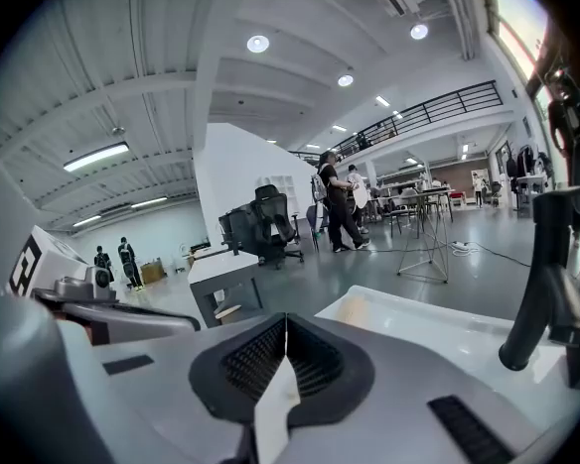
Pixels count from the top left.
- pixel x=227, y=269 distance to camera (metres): 0.80
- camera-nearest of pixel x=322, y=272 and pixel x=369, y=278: pixel x=369, y=278
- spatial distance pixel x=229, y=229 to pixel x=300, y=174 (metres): 2.87
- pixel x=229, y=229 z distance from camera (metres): 2.71
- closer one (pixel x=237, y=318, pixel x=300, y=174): pixel x=237, y=318
